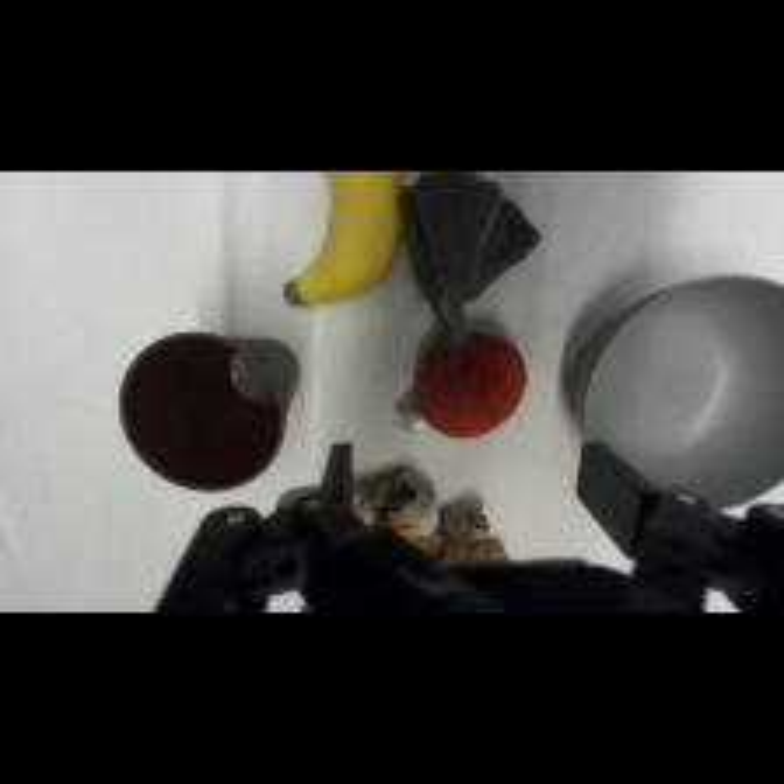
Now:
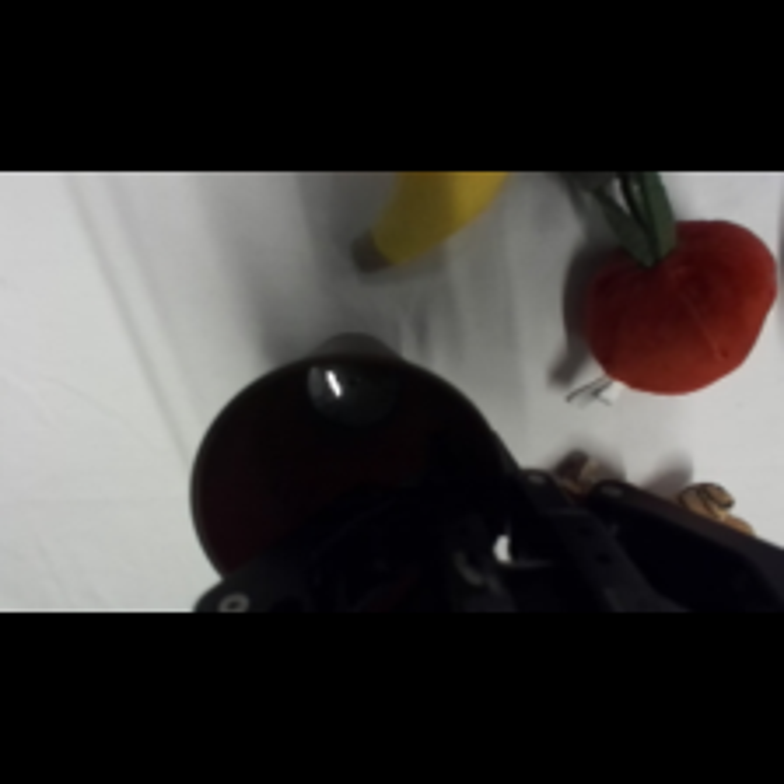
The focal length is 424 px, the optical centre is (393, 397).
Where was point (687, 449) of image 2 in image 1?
[482, 489]
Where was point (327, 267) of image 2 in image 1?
[269, 294]
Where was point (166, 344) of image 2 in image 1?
[153, 310]
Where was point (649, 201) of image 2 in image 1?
[450, 315]
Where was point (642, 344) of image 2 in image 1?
[430, 396]
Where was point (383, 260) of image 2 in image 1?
[301, 300]
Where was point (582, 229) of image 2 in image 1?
[435, 320]
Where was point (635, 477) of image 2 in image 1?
[443, 494]
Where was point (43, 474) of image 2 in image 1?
[42, 368]
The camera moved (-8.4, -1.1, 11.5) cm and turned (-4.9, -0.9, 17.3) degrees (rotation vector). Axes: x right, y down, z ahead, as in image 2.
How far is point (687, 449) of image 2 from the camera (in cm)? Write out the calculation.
In image 1: (482, 489)
Lens distortion: small
With the camera's turn undone = (482, 489) rotated by (4.9, 0.9, -17.3) degrees = (506, 421)
Shift in x = 506 − 687 = -181 px
Pixels from centre = 506 − 393 = 113 px
Depth = (focal length × move right − pixels from centre × move ahead) / shift = (424 × (-8.4) − 113 × 11.5) / (-181) = (-3561.6 − 1299.5) / (-181) = -4861.1 / (-181) = 26.9 cm
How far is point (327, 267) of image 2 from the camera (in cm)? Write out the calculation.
In image 1: (269, 294)
Lens distortion: small
With the camera's turn undone = (269, 294) rotated by (4.9, 0.9, -17.3) degrees = (243, 298)
Shift in x = 243 − 327 = -84 px
Pixels from centre = 243 − 393 = -150 px
Depth = (focal length × move right − pixels from centre × move ahead) / shift = (424 × (-8.4) − (-150) × 11.5) / (-84) = (-3561.6 − (-1725)) / (-84) = -1836.6 / (-84) = 21.9 cm
